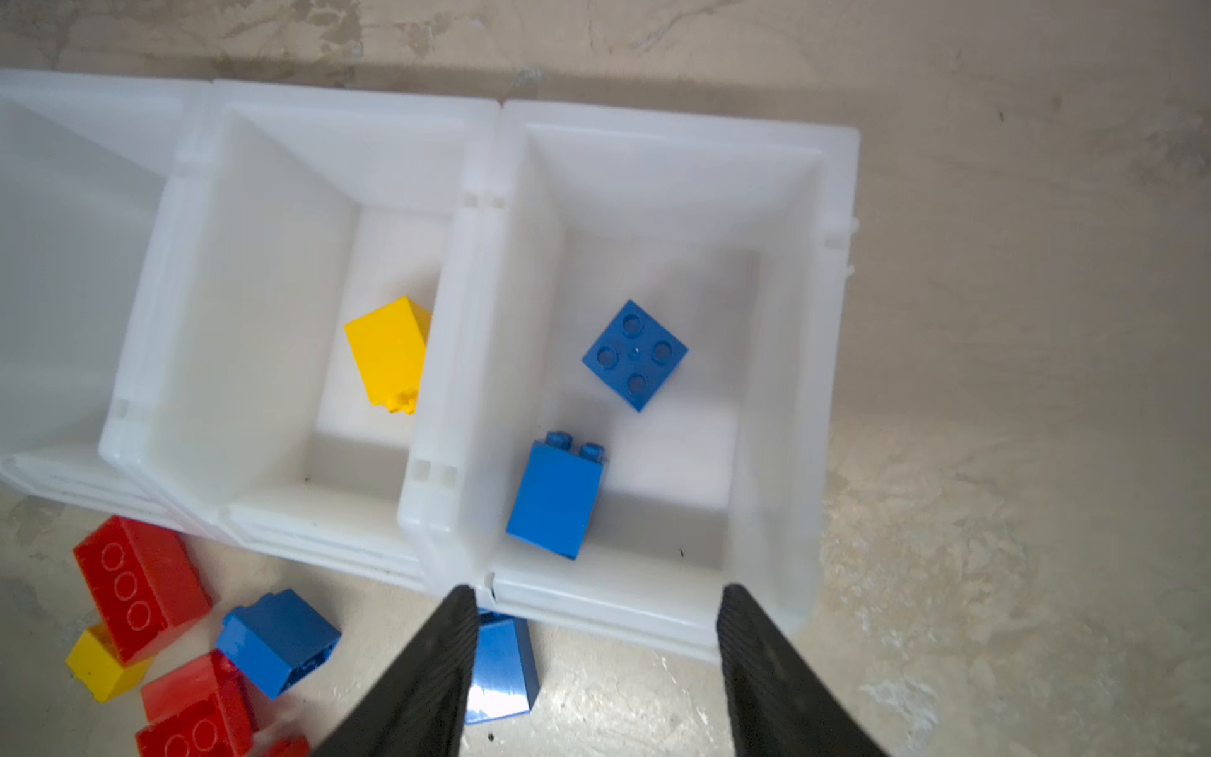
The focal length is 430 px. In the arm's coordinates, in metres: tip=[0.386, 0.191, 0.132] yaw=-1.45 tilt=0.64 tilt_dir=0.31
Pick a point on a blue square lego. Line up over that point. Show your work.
Blue square lego: pixel (636, 353)
Going straight down, the gripper lands at: (627, 524)
Offset right in the image: about 0.007 m
Offset up in the image: about 0.070 m
Image right, in the arm's axes = (cos(yaw), sin(yaw)) = (cos(-1.45), sin(-1.45)) = (0.121, -0.993)
Image up, in the arm's axes = (-sin(yaw), cos(yaw)) = (0.993, 0.121)
Move = offset right * image right + offset up * image up = 0.007 * (0.121, -0.993) + 0.070 * (0.993, 0.121) = (0.070, 0.002) m
Target = tip + move = (0.386, 0.191) + (0.070, 0.002) = (0.456, 0.193) m
Length of the move = sqrt(0.070^2 + 0.002^2) = 0.070 m
Lined up already (within 0.02 m)? 0.070 >= 0.02, so no
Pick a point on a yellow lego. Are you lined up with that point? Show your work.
Yellow lego: pixel (388, 335)
Going straight down, the gripper lands at: (627, 524)
Offset right in the image: about -0.106 m
Offset up in the image: about 0.082 m
Image right, in the arm's axes = (cos(yaw), sin(yaw)) = (cos(-1.45), sin(-1.45)) = (0.121, -0.993)
Image up, in the arm's axes = (-sin(yaw), cos(yaw)) = (0.993, 0.121)
Move = offset right * image right + offset up * image up = -0.106 * (0.121, -0.993) + 0.082 * (0.993, 0.121) = (0.069, 0.115) m
Target = tip + move = (0.386, 0.191) + (0.069, 0.115) = (0.455, 0.306) m
Length of the move = sqrt(0.069^2 + 0.115^2) = 0.134 m
Lined up (within 0.02 m)? 0.134 >= 0.02, so no
